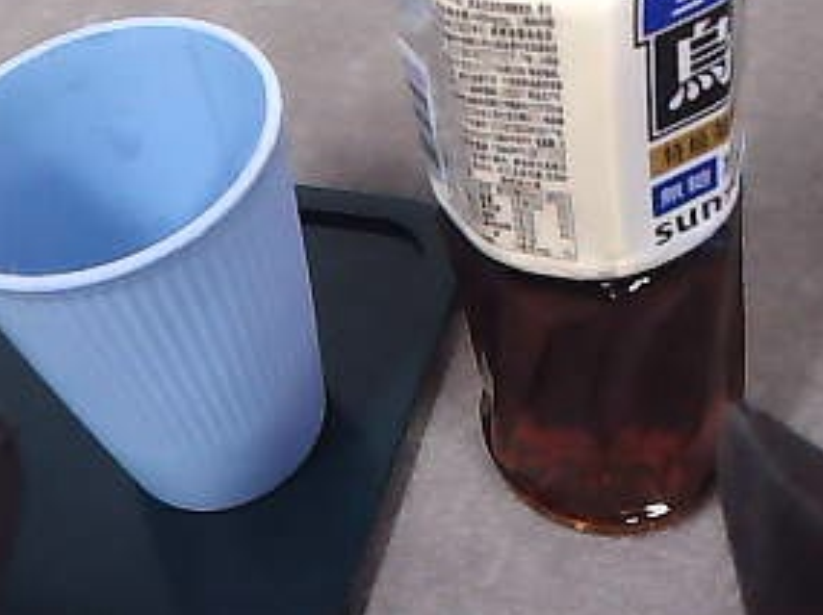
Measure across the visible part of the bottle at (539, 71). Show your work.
True size ≈ 5.6 cm
Endpoints: (407, 71), (734, 72)
Apparent size = √((734 − 407)² + (72 − 71)²) = 327 px
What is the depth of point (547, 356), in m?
0.271
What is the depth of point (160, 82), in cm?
31.7
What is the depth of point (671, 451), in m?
0.293
